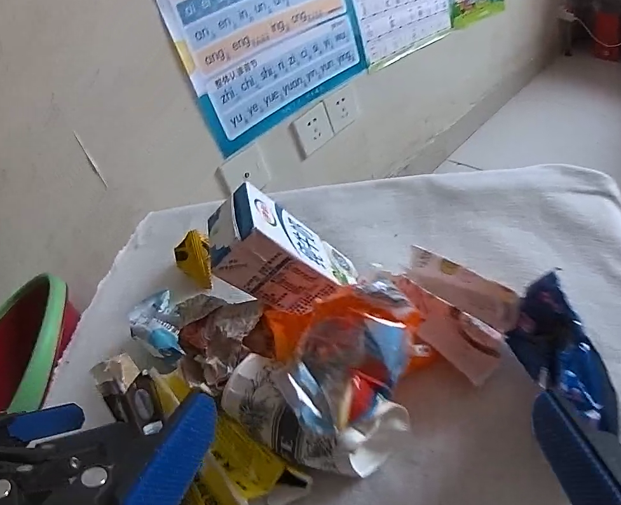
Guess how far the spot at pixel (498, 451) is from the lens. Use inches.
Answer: That's 6.9 inches.
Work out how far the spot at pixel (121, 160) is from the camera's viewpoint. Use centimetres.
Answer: Maybe 53.7 centimetres.
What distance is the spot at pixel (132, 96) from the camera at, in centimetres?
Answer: Depth: 51.0 centimetres.
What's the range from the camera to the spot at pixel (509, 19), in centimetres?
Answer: 111.8 centimetres or so.
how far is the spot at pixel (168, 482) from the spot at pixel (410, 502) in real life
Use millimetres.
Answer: About 153 millimetres.
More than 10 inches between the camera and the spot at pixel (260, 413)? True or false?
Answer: false
